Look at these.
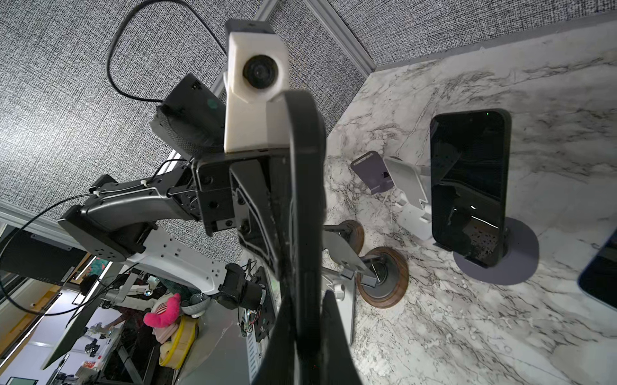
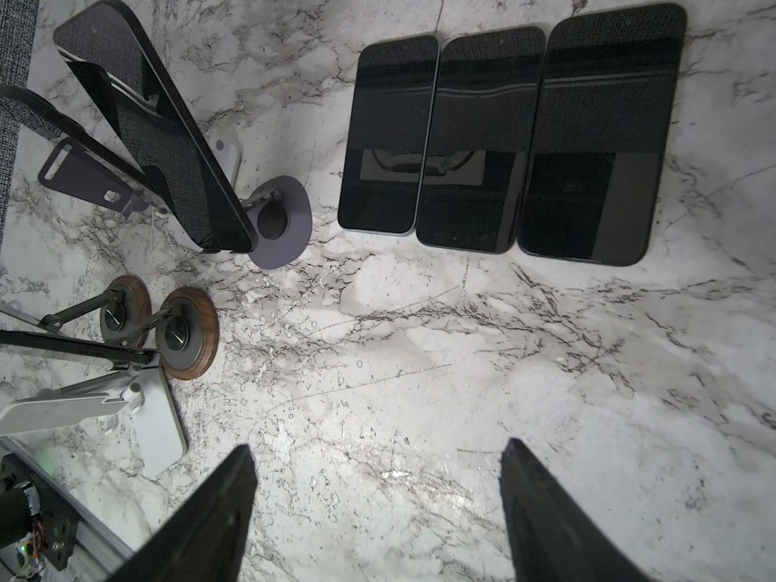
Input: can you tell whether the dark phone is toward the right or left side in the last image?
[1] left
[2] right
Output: 2
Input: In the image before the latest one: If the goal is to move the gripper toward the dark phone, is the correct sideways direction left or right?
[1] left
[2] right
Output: 2
